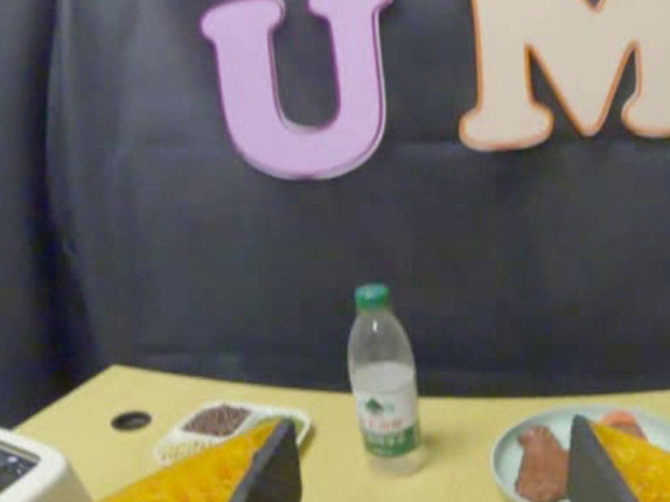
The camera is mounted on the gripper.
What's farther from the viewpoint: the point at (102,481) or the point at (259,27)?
The point at (259,27) is more distant.
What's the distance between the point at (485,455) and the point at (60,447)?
Straight line: 51.7 cm.
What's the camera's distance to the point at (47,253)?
Around 92.8 cm.
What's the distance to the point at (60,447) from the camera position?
About 62.6 cm.
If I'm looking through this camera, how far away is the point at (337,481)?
About 55.8 cm.
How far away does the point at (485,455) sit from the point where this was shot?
Somewhere near 58.0 cm.
